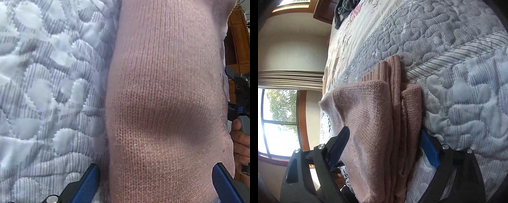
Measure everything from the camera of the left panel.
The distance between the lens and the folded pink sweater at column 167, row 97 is 105 millimeters.
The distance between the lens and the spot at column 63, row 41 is 111 millimeters.
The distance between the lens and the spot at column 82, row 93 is 125 millimeters.
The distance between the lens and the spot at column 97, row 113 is 136 millimeters.
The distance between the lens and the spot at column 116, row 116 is 111 millimeters.
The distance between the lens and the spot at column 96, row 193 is 116 millimeters.
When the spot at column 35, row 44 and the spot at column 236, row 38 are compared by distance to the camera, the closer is the spot at column 35, row 44.
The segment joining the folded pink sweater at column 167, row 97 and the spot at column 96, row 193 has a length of 90 millimeters.
